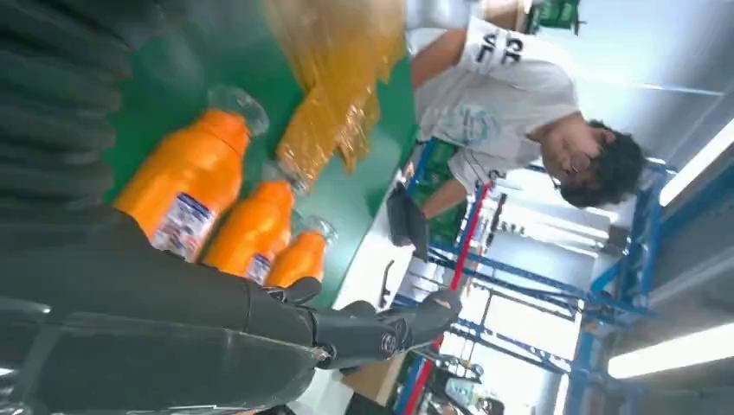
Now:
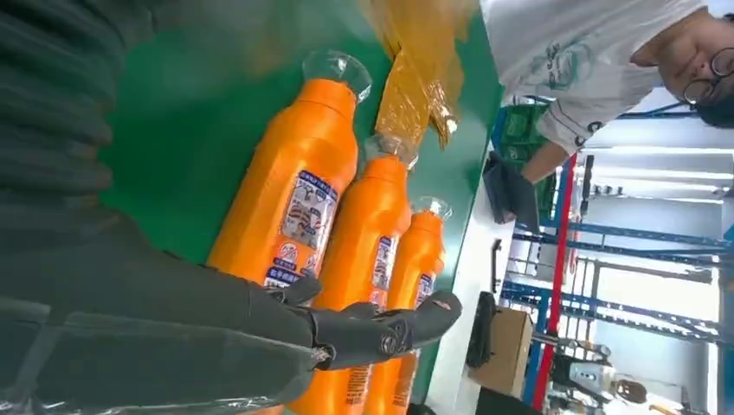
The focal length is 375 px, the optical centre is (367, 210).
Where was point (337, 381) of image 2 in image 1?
hidden
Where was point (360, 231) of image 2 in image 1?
[234, 248]
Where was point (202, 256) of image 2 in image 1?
hidden
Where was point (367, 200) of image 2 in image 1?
[249, 218]
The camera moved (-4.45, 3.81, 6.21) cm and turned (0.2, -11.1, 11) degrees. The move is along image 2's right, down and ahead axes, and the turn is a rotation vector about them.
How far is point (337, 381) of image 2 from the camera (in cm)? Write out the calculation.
In image 1: hidden, so can't triangulate
Depth by eye ≈ 31.6 cm
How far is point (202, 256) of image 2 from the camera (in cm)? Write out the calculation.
In image 1: hidden, so can't triangulate
Depth by eye ≈ 25.9 cm
